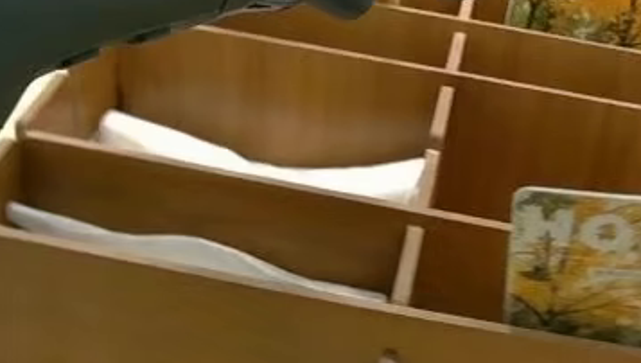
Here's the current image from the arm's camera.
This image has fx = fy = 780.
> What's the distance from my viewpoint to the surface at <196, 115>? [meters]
Approximately 0.228 m.
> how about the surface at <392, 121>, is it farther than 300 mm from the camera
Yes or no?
No.
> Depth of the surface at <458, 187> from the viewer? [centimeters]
Somewhere near 21.6 cm.
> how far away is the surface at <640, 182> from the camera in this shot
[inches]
I'd say 7.9 in.
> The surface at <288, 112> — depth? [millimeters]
The camera is 221 mm from the surface at <288, 112>.
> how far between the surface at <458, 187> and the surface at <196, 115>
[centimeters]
It's about 7.7 cm.
